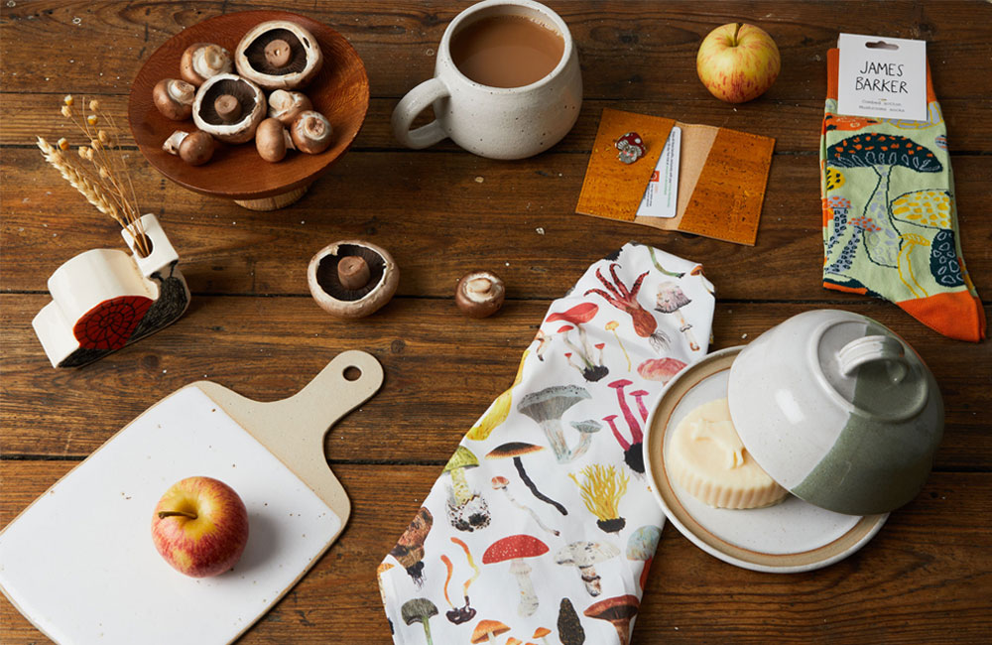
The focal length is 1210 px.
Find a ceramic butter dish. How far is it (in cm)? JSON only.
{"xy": [805, 438], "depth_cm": 81.2}
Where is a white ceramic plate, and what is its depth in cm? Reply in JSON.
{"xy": [749, 527], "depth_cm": 88.4}
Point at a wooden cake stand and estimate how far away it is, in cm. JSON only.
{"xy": [243, 158], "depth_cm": 99.4}
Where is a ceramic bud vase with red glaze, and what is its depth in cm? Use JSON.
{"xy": [111, 300], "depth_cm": 94.1}
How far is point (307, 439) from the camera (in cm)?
94.6
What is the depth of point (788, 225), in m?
1.045
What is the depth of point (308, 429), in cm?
95.0
